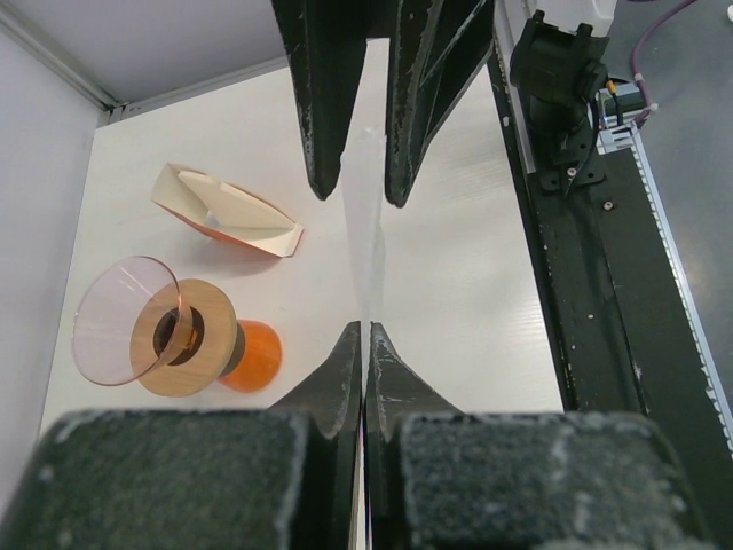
Input: Tell me the distance from the viewpoint to the spot at [119, 77].
Options: 151.4 centimeters | 82.3 centimeters
Output: 82.3 centimeters
Input: The spot at [485, 220] and the spot at [119, 77]: distance?
Options: 73.2 centimeters | 124.2 centimeters
Output: 73.2 centimeters
Input: Check whether the distance from the camera to the spot at [263, 26] is below 40 centimeters.
Options: No | Yes
Output: No
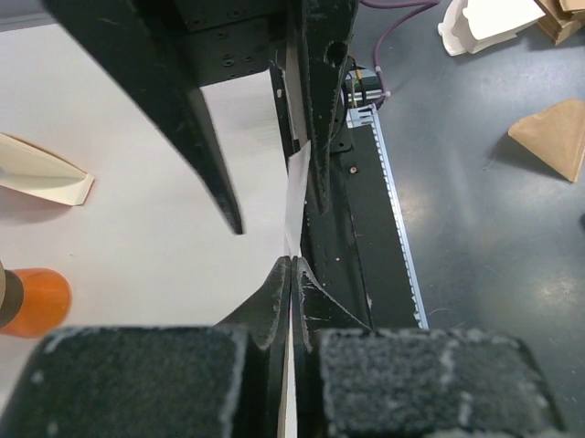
Input: Tell me the distance from the viewpoint to the spot at [342, 238].
Options: 19.5 centimeters | 30.7 centimeters | 48.3 centimeters | 76.0 centimeters
Output: 48.3 centimeters
Input: The spot at [249, 318] and the spot at [106, 267]: distance?
Options: 23.5 centimeters | 47.0 centimeters
Output: 47.0 centimeters
Input: Check whether the distance from the camera to the spot at [106, 267] is below 29 centimeters.
Options: Yes | No
Output: No
